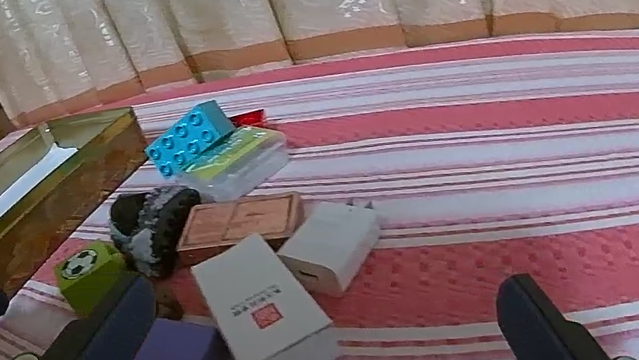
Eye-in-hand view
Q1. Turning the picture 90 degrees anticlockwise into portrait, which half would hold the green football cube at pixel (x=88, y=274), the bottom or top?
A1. bottom

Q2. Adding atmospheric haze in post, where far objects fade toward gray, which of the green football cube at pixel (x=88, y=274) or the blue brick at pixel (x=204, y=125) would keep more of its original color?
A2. the green football cube

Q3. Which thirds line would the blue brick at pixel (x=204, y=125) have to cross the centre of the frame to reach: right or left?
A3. right

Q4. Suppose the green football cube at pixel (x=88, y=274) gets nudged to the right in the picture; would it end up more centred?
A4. yes

